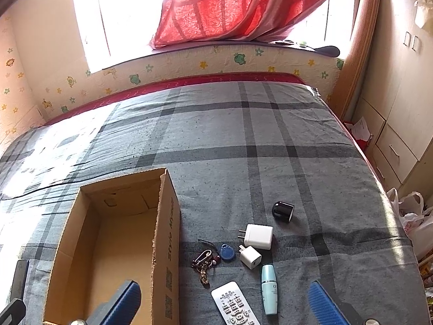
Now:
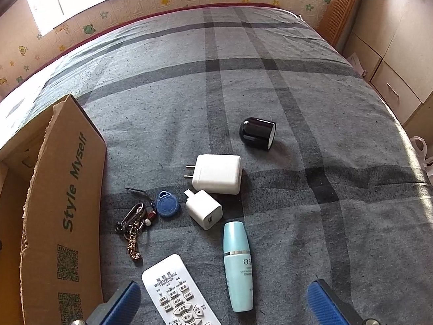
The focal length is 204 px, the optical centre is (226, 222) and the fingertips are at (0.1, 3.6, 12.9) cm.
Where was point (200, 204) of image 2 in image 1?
[249, 254]
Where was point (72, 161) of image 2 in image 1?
[169, 216]
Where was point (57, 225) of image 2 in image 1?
[166, 255]
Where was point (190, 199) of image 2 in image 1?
[243, 250]
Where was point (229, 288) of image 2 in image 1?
[264, 301]
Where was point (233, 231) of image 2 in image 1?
[267, 269]
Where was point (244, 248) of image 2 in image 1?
[273, 279]
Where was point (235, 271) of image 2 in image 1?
[268, 291]
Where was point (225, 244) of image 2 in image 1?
[262, 276]
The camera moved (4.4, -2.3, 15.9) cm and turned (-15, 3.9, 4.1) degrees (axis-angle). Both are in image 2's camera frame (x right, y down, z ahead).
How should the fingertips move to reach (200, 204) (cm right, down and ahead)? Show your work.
Same point in image 1: (249, 254)
Lens distortion: small
Without the rotation = (249, 254) rotated by (15, -3.9, -4.1) degrees = (235, 199)
Disparity in x = 235 - 200 = 35 px
Pixels from centre = 235 - 226 = 9 px
Depth = (focal length · move right - pixels from centre · move ahead) / disparity = (204 · 4.4 - 9 · 15.9) / 35 = (897.6 - 143.1) / 35 = 754.5 / 35 = 21.6 cm
Right of the camera = (x - centre x) · depth / focal length = (200 - 226) · 21.6 / 204 = -2.8 cm
Down from the camera = (y - centre y) · depth / focal length = (204 - 222) · 21.6 / 204 = -1.9 cm
Offset = (right, down, depth) - fingertips = (-2.8, -1.9, 21.6) - (0.1, 3.6, 12.9) = (-2.9, -5.5, 8.7) cm
Is that point where the fingertips would close? no
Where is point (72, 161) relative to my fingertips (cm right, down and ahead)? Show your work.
Same point in image 1: (169, 216)
Lens distortion: too large to triangulate
Depth ≈ 17.4 cm
Right of the camera ≈ -17.3 cm
Down from the camera ≈ -6.9 cm
Offset = (right, down, depth) - fingertips = (-17.3, -6.9, 17.4) - (0.1, 3.6, 12.9) = (-17.4, -10.5, 4.5) cm
Is that point where the fingertips would close? no
